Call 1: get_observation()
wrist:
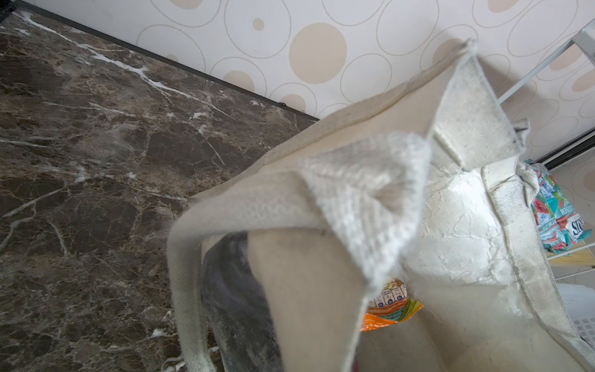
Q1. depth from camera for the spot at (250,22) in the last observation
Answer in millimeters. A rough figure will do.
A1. I'd say 420 millimetres.

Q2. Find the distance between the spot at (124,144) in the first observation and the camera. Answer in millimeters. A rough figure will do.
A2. 327 millimetres, roughly.

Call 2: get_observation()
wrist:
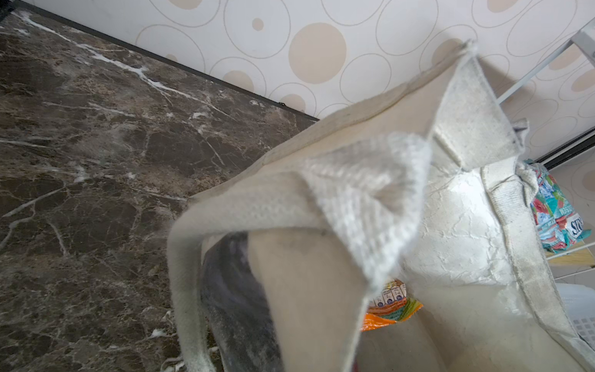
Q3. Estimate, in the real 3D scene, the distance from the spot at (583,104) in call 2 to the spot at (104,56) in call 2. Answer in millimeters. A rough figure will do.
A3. The distance is about 972 millimetres.

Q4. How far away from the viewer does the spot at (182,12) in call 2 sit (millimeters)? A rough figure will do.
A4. It's 405 millimetres away.

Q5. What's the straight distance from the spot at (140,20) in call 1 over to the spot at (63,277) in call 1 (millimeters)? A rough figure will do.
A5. The distance is about 353 millimetres.

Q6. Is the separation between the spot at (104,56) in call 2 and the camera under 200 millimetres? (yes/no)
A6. No

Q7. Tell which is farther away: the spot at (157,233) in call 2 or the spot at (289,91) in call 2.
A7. The farther one is the spot at (289,91) in call 2.

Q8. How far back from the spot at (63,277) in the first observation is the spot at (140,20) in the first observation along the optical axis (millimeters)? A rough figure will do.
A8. By about 170 millimetres.

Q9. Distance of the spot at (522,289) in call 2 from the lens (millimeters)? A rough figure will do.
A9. The spot at (522,289) in call 2 sits about 251 millimetres away.

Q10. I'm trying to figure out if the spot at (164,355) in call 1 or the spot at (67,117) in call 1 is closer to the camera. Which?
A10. The closer one is the spot at (164,355) in call 1.

